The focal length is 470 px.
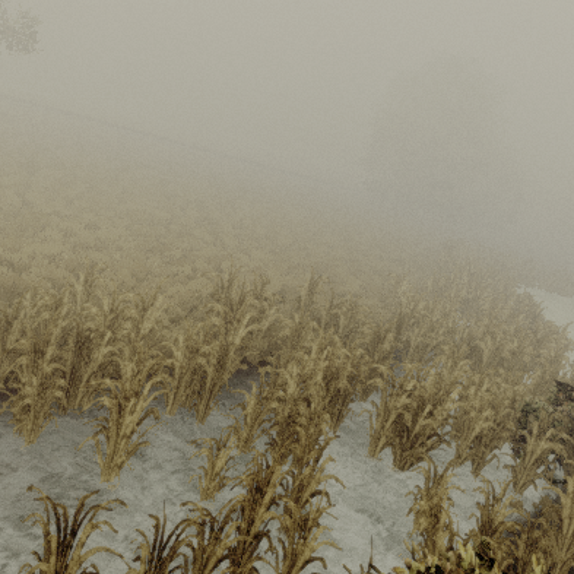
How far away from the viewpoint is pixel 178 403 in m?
8.39

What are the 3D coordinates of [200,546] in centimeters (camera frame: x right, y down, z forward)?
(-86, 272, 540)

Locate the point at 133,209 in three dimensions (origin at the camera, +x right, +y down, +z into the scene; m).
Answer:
(-6.03, -3.23, 19.52)

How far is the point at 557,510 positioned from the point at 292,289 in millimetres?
10225

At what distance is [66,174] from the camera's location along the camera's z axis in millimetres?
22368

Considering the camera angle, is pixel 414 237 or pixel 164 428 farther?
pixel 414 237

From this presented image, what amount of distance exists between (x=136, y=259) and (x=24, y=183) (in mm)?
8051

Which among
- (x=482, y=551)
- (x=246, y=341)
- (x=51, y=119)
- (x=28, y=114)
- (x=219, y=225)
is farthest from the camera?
(x=51, y=119)

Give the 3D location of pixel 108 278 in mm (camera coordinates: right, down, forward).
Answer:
(-4171, -289, 11844)

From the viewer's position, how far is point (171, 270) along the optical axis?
46.2ft

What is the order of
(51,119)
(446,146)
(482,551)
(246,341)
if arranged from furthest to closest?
(446,146) > (51,119) > (246,341) > (482,551)

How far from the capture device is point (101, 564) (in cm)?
590

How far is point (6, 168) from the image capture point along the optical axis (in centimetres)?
1953

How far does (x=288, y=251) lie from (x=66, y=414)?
13.3 m

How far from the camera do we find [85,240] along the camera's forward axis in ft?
46.1

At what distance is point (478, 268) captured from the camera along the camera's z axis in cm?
2324

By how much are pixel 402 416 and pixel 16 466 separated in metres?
6.12

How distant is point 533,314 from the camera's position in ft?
60.3

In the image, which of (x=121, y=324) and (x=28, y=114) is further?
(x=28, y=114)

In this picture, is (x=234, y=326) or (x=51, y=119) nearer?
(x=234, y=326)
